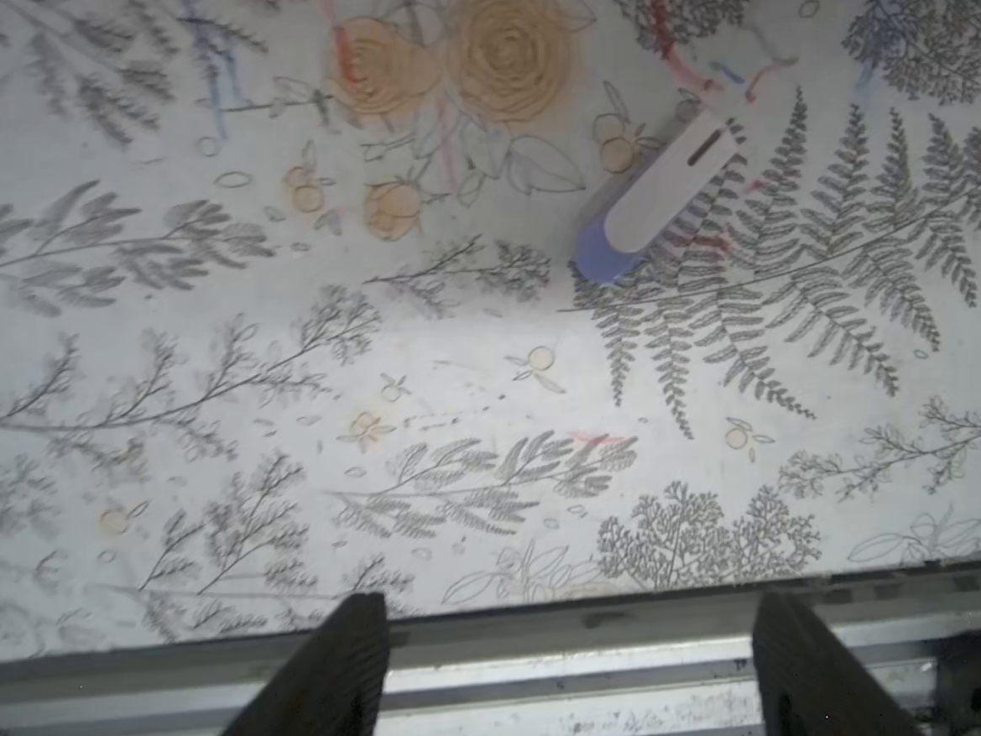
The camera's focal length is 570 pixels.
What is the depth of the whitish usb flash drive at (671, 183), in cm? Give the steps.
True span ~ 6.0 cm
Opposite edges: (581, 274), (727, 128)
Apparent span = sqrt((727 - 581)**2 + (274 - 128)**2) = 206 px
Distance from the camera = focal length * true span / apparent span = 570 * 6.0 / 206 = 16.6 cm
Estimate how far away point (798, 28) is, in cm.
17.1
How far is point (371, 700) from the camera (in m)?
0.089
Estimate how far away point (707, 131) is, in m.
0.169
